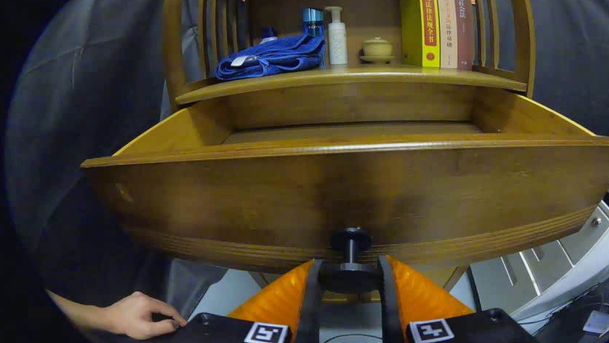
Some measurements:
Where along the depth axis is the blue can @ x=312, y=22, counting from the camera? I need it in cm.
47.5
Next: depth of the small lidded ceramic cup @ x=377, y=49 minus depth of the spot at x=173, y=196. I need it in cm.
31.9
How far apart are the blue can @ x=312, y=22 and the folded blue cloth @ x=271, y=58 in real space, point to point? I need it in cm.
23.7
